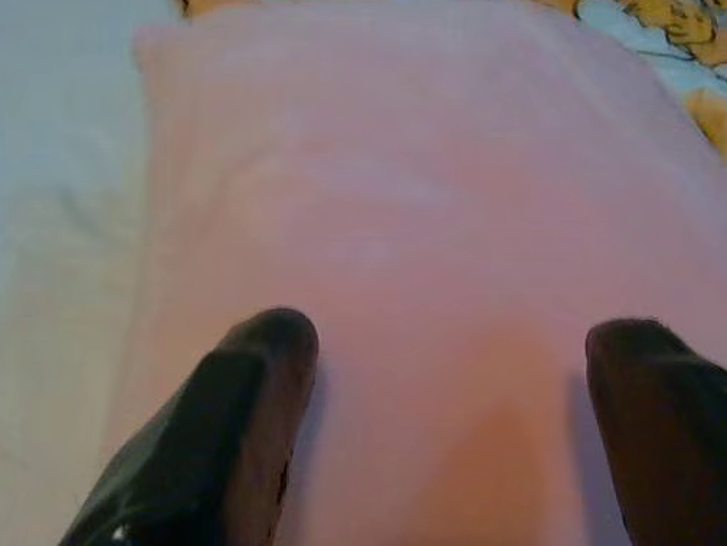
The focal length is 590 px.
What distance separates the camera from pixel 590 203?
16.6cm

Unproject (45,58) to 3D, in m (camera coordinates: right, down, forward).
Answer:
(-0.238, -0.161, 0.456)

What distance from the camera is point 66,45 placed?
0.473m

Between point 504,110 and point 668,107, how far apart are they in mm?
91

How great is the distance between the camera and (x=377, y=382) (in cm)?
12.2

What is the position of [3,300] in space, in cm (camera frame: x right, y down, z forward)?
(-17.3, 1.3, 29.2)

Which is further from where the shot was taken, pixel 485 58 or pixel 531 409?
pixel 485 58

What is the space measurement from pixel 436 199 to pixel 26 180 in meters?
0.294

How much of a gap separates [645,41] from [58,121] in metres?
0.530

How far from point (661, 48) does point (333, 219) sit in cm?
54.4

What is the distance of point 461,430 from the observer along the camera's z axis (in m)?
0.116

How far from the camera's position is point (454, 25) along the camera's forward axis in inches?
9.20

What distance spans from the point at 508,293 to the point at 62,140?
1.138ft

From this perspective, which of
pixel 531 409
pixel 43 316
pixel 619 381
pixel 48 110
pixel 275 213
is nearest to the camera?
pixel 619 381

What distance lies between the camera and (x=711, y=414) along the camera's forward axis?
6.6 cm

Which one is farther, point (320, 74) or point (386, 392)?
point (320, 74)

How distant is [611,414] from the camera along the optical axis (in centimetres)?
9.5

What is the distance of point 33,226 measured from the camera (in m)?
0.329

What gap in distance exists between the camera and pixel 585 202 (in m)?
0.166

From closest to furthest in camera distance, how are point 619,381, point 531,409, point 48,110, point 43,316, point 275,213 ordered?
point 619,381 → point 531,409 → point 275,213 → point 43,316 → point 48,110

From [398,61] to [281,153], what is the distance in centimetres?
6.2

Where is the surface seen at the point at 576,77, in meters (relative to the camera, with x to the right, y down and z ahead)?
(0.081, -0.074, 0.217)

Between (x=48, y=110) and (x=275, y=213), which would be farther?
(x=48, y=110)
